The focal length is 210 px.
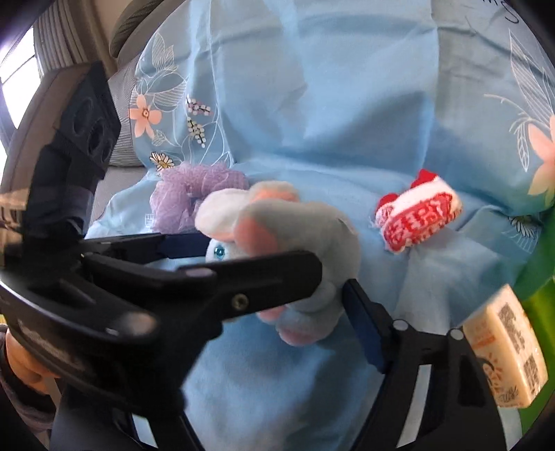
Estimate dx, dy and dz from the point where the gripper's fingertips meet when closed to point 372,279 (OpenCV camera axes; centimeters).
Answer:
(6.6, 0.1, 1.0)

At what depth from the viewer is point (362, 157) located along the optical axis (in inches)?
7.85

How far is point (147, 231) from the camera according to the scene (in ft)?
0.924

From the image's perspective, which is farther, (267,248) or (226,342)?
(226,342)

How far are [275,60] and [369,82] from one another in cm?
10.7

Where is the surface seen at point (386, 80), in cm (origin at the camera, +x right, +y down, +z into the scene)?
(8.8, -11.9, 12.6)

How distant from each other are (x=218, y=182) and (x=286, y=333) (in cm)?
16.8

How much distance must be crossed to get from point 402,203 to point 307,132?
0.421 ft

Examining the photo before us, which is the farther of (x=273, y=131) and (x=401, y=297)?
(x=273, y=131)

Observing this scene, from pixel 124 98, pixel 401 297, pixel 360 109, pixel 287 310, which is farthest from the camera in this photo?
pixel 124 98

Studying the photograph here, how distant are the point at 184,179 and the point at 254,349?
0.187 meters

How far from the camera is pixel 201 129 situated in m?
0.302

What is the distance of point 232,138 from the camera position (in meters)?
0.283

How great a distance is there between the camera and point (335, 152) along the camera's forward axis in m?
0.212

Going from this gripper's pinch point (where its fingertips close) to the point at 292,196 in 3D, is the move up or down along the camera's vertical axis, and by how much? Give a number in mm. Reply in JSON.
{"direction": "up", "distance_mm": 51}

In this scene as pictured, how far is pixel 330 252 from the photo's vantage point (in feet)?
0.314

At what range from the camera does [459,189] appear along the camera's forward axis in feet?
0.490

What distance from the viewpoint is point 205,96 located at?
255 millimetres

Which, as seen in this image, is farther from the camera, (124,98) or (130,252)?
(124,98)

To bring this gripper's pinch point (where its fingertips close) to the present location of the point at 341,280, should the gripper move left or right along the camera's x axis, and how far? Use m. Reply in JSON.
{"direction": "right", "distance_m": 0.031}

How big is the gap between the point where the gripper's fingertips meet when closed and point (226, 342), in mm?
61

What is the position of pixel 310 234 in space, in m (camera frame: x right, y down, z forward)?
(0.013, 0.003, 0.088)

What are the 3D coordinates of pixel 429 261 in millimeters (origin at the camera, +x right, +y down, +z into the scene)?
(114, 26, 131)

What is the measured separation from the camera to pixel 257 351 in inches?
4.89

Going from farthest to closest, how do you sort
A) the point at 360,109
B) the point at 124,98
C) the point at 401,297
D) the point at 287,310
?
the point at 124,98 → the point at 360,109 → the point at 401,297 → the point at 287,310

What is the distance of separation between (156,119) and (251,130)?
0.695 ft

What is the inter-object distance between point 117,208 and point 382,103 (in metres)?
0.429
